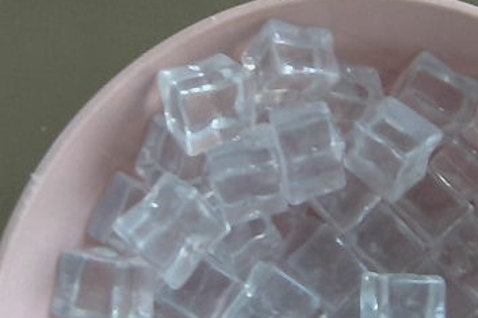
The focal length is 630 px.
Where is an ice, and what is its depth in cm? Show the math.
Position in the image: (209, 98)
Edges: (166, 116), (254, 90)
Size in the image = √((254 − 166)² + (116 − 90)²) = 92 px
Real size ≈ 2.9 cm
Distance = focal length × real size / size in the image = 630 × 2.9 / 92 = 19.9 cm
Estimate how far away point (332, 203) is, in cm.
21.5
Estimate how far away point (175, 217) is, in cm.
20.0
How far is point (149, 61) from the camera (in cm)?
18.1
